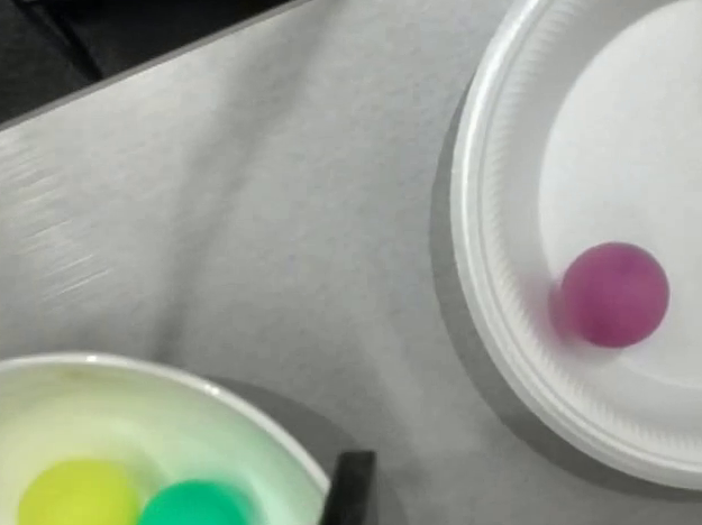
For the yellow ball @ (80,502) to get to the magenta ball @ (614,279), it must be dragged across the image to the right.
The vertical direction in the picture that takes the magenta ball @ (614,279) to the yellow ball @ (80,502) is down.
